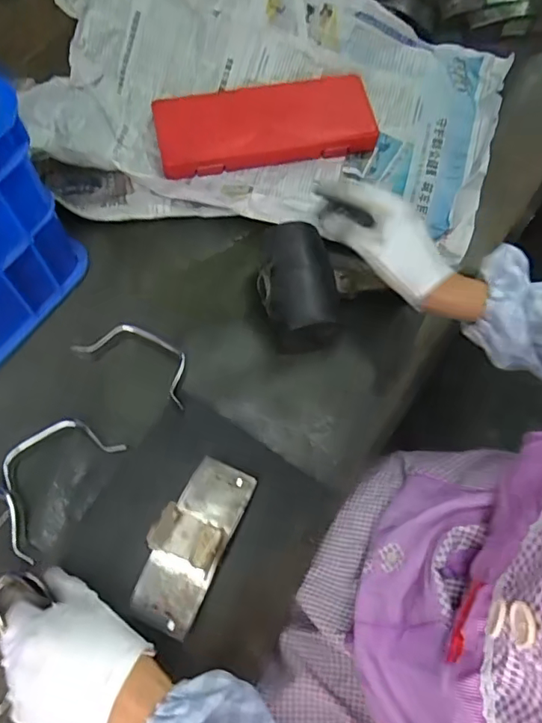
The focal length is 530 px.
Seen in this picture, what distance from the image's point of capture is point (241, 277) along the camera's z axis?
1.901ft

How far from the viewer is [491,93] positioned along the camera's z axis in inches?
27.02

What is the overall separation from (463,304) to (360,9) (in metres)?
0.410

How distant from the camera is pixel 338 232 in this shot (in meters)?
0.494

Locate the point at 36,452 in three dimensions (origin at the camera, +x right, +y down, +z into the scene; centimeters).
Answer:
(-21.9, 8.5, 48.6)

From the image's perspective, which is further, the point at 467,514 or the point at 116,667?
the point at 467,514

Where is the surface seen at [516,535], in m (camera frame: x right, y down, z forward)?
(0.145, 0.104, 0.314)

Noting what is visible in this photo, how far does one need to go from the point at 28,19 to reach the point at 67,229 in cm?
41.8

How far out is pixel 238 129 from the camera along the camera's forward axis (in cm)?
61.5

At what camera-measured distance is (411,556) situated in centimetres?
44.4

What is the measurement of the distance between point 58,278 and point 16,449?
17.9 centimetres

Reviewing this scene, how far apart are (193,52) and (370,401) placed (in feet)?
1.527

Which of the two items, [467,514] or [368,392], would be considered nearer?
[467,514]

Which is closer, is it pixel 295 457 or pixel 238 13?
pixel 295 457

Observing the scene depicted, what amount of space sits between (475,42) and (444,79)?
91mm

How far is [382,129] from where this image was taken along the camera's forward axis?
2.198 ft

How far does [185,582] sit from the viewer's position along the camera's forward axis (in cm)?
40.4

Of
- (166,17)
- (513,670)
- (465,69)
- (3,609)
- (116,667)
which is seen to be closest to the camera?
(513,670)

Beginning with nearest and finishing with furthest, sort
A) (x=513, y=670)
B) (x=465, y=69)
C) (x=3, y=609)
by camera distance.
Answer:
(x=513, y=670) < (x=3, y=609) < (x=465, y=69)

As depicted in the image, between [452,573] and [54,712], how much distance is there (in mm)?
304

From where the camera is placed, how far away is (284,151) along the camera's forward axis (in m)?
0.630

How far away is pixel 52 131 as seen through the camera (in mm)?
595

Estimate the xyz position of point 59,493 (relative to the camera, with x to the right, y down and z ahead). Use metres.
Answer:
(-0.195, 0.122, 0.479)
